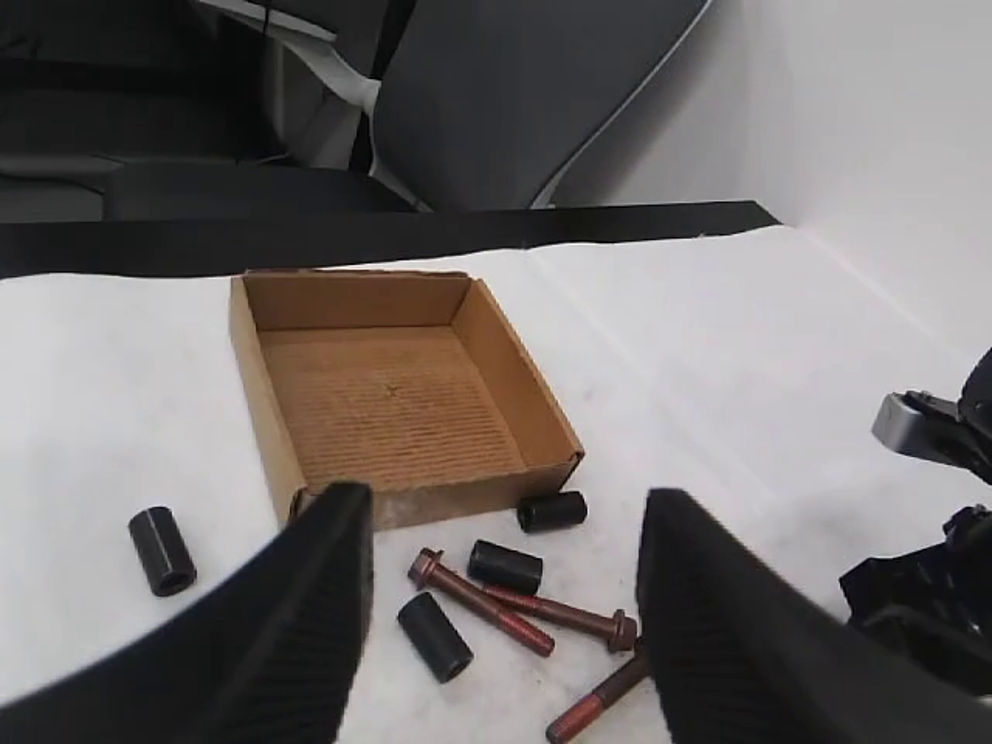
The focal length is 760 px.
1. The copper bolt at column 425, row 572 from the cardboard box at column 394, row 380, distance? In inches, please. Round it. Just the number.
5
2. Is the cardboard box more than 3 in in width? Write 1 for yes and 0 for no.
1
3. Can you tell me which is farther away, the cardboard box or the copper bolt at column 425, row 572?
cardboard box
